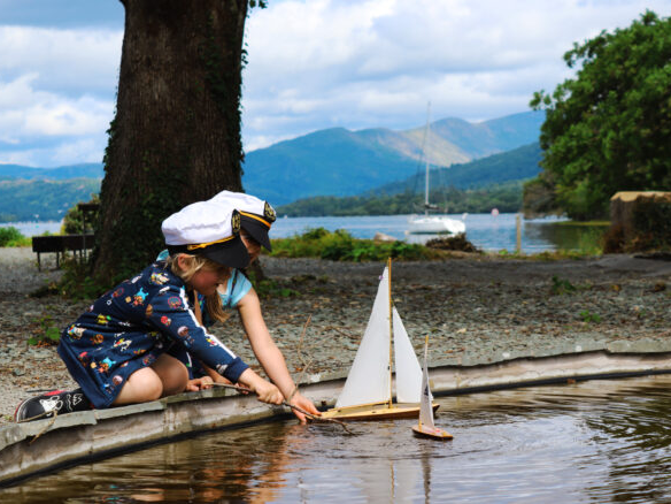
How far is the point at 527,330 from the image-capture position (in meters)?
8.69

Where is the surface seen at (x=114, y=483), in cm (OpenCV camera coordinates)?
(-107, 112, 387)

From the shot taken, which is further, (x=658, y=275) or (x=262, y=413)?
(x=658, y=275)

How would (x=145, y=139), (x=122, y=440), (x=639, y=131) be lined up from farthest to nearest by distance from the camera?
(x=639, y=131)
(x=145, y=139)
(x=122, y=440)

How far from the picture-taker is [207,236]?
4.14 m

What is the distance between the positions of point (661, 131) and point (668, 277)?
2211 centimetres

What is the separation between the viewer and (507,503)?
11.3 ft

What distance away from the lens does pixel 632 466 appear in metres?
3.97

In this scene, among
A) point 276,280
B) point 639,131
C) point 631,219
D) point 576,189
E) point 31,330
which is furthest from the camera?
point 576,189

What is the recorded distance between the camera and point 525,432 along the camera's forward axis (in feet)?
15.8

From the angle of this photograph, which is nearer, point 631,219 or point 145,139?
point 145,139

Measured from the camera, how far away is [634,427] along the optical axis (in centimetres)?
485

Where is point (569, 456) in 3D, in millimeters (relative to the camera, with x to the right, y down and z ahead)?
(1229, 1072, 4231)

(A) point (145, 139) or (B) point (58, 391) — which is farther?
(A) point (145, 139)

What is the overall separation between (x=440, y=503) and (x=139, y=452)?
180 centimetres

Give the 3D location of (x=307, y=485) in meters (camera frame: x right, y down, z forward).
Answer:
(-0.13, 1.11, 3.84)

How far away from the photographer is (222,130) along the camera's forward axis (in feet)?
35.6

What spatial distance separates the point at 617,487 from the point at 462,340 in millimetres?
4422

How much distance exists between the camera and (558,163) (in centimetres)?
3488

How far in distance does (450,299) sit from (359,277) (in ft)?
10.9

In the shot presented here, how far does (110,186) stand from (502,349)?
5.92 metres

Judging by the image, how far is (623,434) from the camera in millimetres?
4690

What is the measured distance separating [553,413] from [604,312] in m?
5.14
